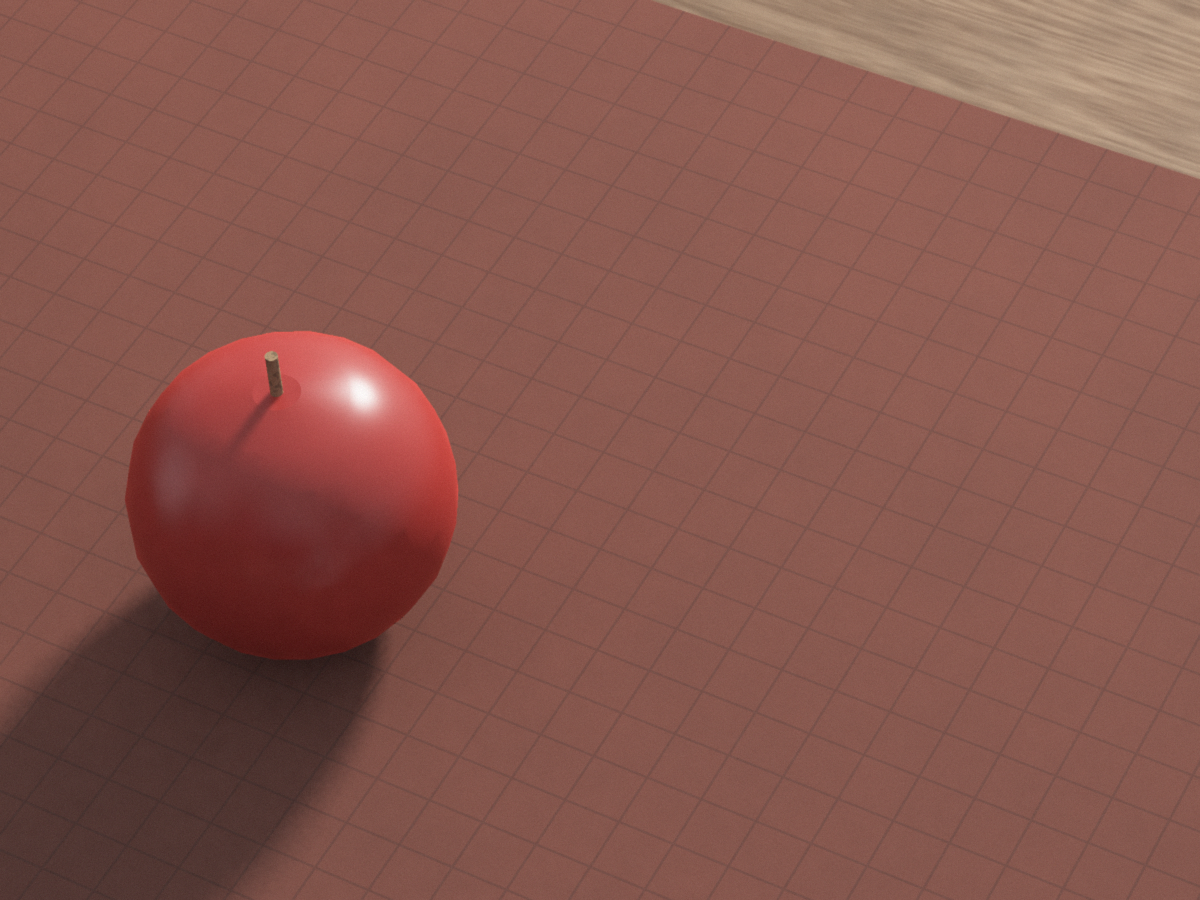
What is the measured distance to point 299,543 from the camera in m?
0.723

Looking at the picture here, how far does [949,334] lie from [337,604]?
160mm

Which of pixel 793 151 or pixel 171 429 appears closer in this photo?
pixel 171 429

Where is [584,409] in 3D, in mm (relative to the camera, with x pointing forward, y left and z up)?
(806, 3, 9)

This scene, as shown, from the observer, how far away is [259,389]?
0.732 m

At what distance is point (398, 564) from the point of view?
734 millimetres

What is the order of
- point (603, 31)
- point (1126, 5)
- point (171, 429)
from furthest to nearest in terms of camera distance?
point (1126, 5) → point (603, 31) → point (171, 429)

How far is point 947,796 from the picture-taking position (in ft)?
2.415

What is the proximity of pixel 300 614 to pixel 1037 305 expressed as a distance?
186mm

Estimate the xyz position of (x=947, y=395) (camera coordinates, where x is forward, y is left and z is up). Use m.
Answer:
(0.805, -0.073, 0.011)

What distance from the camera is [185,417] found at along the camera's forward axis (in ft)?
2.407

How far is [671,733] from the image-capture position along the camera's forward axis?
2.457ft

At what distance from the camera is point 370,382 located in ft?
2.421

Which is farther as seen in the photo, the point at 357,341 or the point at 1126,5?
the point at 1126,5

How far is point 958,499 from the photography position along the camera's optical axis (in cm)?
78.6

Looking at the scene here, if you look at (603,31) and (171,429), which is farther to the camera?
(603,31)

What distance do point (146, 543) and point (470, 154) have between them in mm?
158

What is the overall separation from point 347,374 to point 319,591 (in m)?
0.043

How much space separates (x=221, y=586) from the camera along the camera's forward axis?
0.729 metres

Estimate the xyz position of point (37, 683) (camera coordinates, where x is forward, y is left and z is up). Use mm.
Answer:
(763, 112, -46)

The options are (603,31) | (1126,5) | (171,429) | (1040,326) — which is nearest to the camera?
(171,429)

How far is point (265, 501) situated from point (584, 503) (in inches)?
3.53
